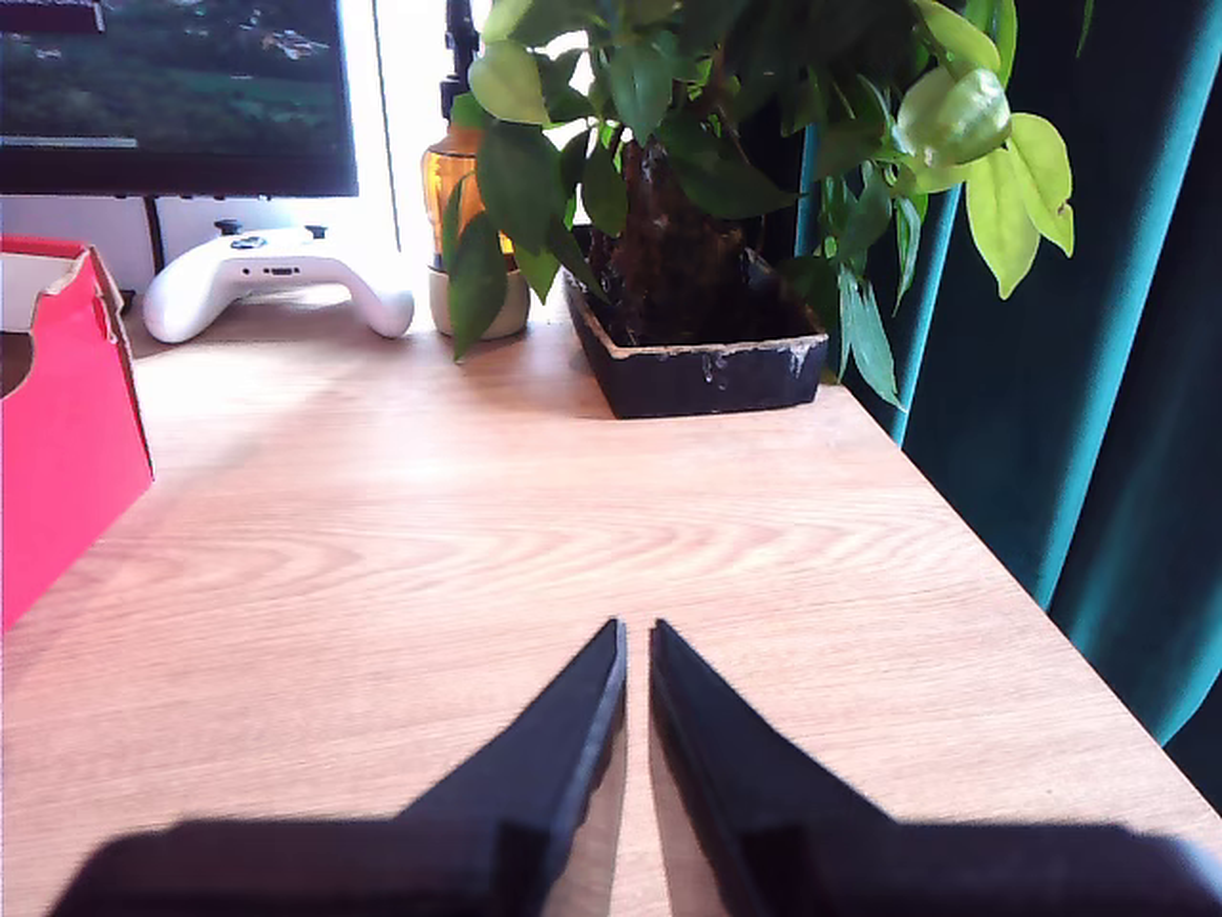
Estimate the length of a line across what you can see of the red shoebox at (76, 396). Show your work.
True size ~ 12.4 cm
Endpoints: (76, 243), (76, 560)
Apparent size = 560 - 243 = 317 px
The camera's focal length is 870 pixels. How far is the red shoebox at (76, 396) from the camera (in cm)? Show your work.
Distance from the camera = focal length * true size / apparent size = 870 * 12.4 / 317 = 34.0 cm
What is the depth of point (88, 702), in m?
0.285
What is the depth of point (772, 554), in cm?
36.3
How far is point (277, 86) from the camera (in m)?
0.391
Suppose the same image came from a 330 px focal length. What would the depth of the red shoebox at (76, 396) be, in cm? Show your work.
Distance from the camera = focal length * true size / apparent size = 330 * 12.4 / 317 = 12.9 cm
